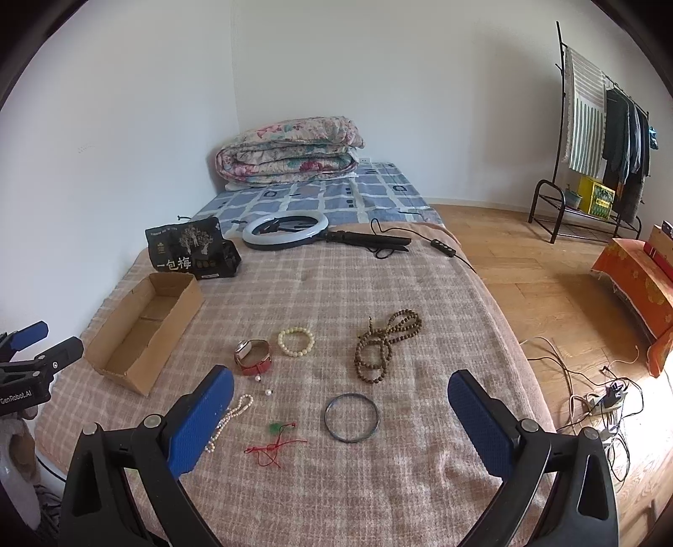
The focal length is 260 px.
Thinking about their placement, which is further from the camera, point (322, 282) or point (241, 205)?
point (241, 205)

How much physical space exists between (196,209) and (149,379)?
37.30 inches

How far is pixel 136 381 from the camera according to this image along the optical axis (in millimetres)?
286

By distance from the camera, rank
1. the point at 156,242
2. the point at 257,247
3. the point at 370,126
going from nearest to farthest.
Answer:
1. the point at 156,242
2. the point at 257,247
3. the point at 370,126

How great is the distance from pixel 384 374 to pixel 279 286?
0.928 feet

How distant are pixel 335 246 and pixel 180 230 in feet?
1.224

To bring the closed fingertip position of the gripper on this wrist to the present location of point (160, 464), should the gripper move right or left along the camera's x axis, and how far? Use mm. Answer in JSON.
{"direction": "left", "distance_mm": 50}

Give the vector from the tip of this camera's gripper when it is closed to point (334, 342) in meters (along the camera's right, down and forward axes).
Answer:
(-0.007, 0.041, 0.265)

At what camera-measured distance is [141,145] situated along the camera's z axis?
592 millimetres

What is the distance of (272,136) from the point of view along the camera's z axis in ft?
3.365

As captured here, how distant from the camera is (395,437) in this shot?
0.271 meters

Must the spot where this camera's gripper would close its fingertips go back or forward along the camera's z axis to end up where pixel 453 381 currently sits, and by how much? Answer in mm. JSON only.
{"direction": "back", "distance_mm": 29}

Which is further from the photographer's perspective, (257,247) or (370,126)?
(370,126)

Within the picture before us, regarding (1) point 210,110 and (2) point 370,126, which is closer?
(1) point 210,110

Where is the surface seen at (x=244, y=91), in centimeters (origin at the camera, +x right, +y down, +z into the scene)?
(-60.5, -129.5, 121.0)

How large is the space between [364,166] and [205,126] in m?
0.943

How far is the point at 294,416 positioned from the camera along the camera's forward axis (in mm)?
301

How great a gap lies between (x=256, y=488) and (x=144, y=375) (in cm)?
24.3

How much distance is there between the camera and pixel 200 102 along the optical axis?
2.902 ft

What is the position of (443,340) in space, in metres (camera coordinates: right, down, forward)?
(0.167, 0.076, 0.383)

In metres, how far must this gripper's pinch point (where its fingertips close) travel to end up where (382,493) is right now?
0.211

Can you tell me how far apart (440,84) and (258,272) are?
5.453ft

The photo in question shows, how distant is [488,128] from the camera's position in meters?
1.316

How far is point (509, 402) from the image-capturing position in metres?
0.279

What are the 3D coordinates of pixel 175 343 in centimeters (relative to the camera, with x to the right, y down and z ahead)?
(-29.3, 9.1, 39.2)

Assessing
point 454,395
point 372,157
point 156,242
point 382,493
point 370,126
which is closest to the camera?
point 454,395

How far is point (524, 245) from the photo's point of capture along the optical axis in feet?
4.112
